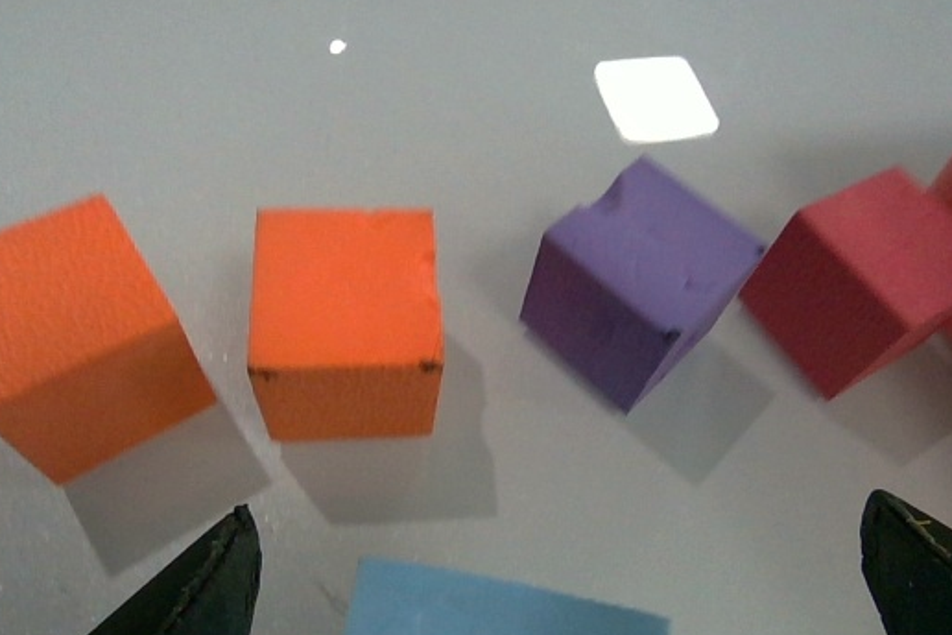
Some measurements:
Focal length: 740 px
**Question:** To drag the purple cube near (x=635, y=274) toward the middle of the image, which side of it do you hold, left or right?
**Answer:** left

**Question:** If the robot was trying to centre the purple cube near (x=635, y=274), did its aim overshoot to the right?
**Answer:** no

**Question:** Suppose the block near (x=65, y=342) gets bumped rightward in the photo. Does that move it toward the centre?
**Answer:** yes

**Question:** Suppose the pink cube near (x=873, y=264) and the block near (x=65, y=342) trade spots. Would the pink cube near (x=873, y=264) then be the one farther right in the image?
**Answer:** no

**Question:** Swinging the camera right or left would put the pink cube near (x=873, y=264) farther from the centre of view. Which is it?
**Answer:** left

